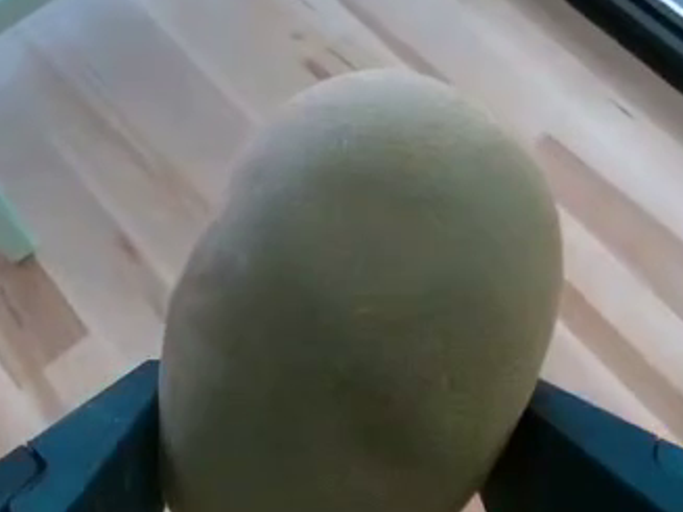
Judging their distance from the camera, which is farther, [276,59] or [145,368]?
[276,59]

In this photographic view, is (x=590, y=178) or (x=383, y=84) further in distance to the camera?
(x=590, y=178)

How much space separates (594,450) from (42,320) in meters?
0.30

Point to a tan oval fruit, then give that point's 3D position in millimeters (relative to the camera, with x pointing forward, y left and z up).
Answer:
(366,327), at (77, -3, -8)

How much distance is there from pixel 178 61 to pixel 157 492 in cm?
32.8

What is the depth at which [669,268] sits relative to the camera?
349 millimetres

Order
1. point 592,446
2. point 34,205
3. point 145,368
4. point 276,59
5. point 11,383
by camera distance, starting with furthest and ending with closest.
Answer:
point 276,59 > point 34,205 > point 11,383 > point 145,368 > point 592,446

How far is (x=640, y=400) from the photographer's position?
1.070ft

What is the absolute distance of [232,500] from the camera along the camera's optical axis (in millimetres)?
81

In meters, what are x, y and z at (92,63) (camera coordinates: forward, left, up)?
(0.373, 0.142, 0.110)

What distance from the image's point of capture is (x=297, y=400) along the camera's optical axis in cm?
7.8

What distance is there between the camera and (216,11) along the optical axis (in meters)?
0.39

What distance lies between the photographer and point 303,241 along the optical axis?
76mm

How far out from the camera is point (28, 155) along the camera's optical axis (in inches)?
13.84

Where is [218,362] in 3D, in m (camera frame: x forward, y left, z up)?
(0.079, 0.015, -0.013)

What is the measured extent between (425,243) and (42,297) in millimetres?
297

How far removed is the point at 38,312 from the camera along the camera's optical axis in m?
0.32

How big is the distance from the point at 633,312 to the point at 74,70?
12.66 inches
